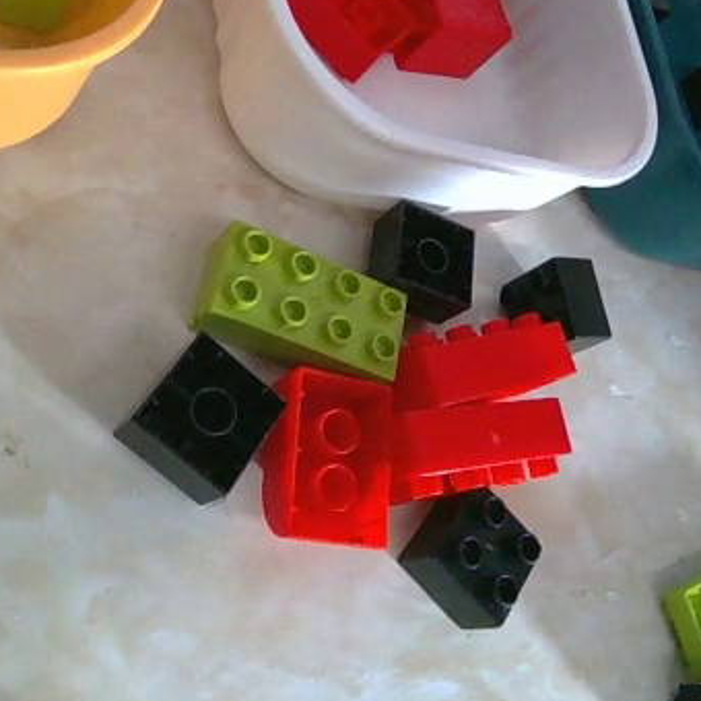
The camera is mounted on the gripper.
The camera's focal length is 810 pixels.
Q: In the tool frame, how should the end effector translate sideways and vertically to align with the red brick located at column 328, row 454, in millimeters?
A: left 12 mm, then down 79 mm
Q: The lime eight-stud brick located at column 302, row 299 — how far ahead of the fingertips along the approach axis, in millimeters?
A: 144 mm
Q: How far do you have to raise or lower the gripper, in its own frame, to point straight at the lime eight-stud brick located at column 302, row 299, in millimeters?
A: down 45 mm
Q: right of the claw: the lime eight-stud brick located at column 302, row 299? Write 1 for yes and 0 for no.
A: 0
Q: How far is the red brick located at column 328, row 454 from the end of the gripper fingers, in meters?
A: 0.139 m
